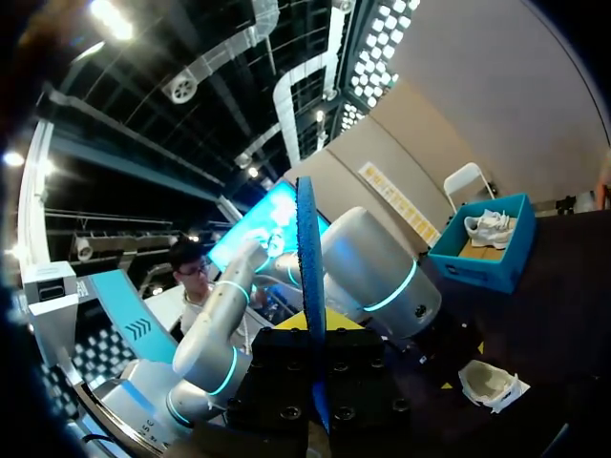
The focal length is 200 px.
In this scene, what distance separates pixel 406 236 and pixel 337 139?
1414 millimetres

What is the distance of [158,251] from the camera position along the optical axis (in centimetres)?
534.3

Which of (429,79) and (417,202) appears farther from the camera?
(417,202)

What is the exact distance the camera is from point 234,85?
4.119m

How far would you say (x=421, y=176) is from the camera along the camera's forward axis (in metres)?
2.286

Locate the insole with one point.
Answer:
[307,248]

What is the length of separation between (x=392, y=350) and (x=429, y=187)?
2274 millimetres

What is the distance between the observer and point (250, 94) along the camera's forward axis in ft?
15.630

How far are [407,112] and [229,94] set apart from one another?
4996 millimetres

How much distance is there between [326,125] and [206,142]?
4.735 m

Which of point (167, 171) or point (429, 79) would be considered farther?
point (167, 171)

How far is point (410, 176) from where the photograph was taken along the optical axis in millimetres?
2274

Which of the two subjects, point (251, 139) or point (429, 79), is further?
point (251, 139)

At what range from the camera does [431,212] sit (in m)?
2.257

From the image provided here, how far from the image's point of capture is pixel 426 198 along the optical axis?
2266mm

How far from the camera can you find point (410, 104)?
172.7 cm

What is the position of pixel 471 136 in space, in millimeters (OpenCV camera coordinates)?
(1325, -853, 1225)

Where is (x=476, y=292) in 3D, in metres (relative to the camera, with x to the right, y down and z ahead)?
(0.529, 0.194, 0.501)
